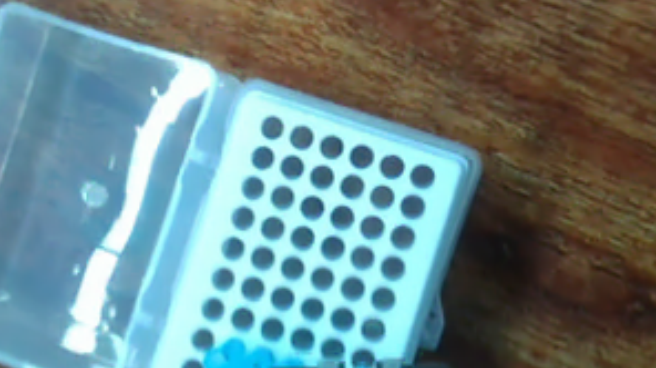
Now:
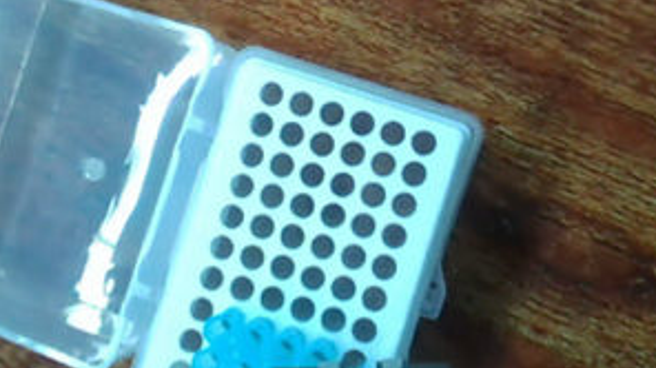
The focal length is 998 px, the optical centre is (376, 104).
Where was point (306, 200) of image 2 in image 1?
[307, 233]
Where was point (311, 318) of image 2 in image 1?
[311, 348]
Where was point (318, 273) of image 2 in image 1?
[317, 305]
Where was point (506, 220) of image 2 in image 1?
[505, 245]
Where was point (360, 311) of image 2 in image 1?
[359, 342]
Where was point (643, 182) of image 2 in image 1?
[641, 209]
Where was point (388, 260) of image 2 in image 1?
[387, 292]
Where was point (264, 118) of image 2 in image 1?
[266, 151]
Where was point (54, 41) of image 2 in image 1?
[56, 69]
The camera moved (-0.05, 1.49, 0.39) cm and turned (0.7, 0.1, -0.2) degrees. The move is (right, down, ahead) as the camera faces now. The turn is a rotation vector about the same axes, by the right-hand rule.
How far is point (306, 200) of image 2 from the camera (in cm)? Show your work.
In image 1: (307, 233)
Lens distortion: small
Without the rotation = (307, 233) rotated by (-0.7, -0.1, 0.2) degrees = (305, 245)
Shift in y = 245 - 200 = 45 px
Pixels from centre = 245 - 104 = 141 px
Depth = (focal length × move down - pixels from centre × move ahead) / shift = (998 × 1.49 - 141 × 0.39) / 45 = (1487.02 - 54.99) / 45 = 1432.03 / 45 = 31.8 cm
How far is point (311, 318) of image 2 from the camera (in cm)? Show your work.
In image 1: (311, 348)
Lens distortion: small
Without the rotation = (311, 348) rotated by (-0.7, -0.1, 0.2) degrees = (308, 361)
Shift in y = 361 - 318 = 43 px
Pixels from centre = 361 - 104 = 257 px
Depth = (focal length × move down - pixels from centre × move ahead) / shift = (998 × 1.49 - 257 × 0.39) / 43 = (1487.02 - 100.23) / 43 = 1386.79 / 43 = 32.3 cm
